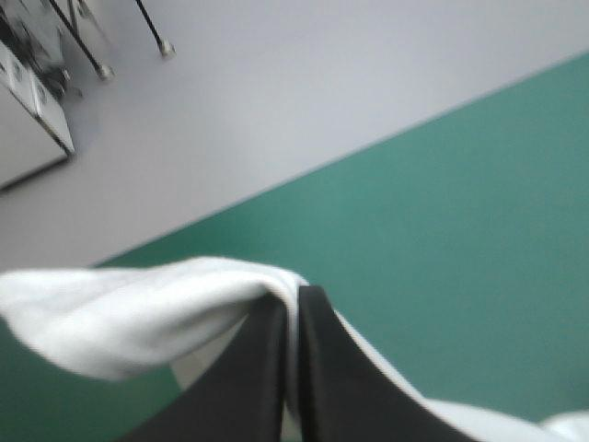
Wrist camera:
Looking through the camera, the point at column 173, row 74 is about 1760 mm away.
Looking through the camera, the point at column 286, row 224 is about 414 mm away.
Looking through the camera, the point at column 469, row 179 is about 400 mm away.
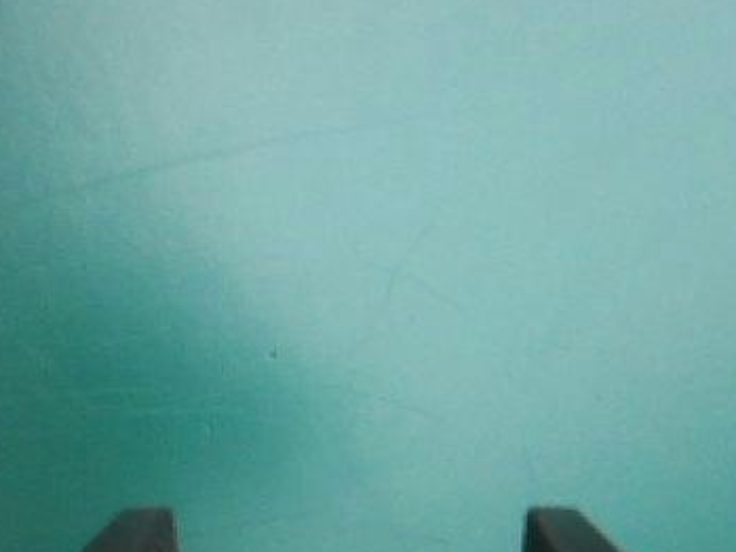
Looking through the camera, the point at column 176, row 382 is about 236 mm away.
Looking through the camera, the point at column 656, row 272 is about 257 mm away.
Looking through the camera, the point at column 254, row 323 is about 239 mm away.
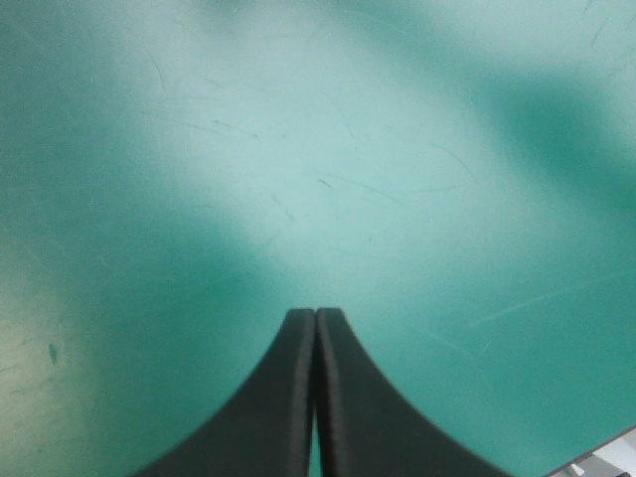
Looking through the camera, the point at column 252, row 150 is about 247 mm away.
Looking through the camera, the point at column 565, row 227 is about 278 mm away.
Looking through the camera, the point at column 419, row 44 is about 262 mm away.
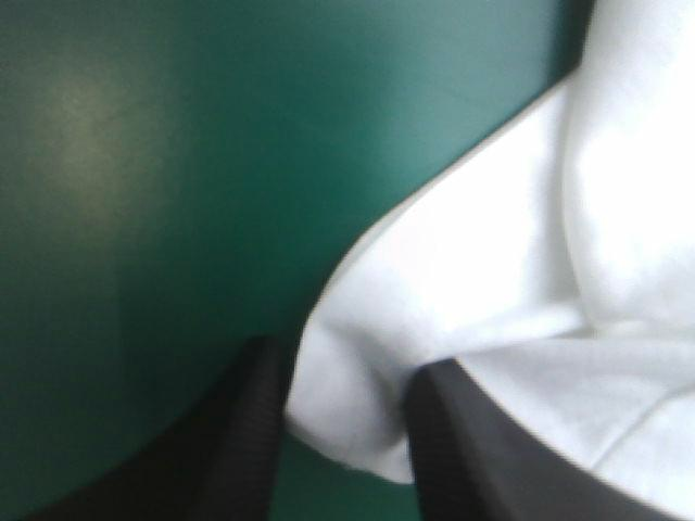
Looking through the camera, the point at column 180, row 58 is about 94 mm away.
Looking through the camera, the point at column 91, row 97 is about 96 mm away.
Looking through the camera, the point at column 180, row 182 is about 102 mm away.
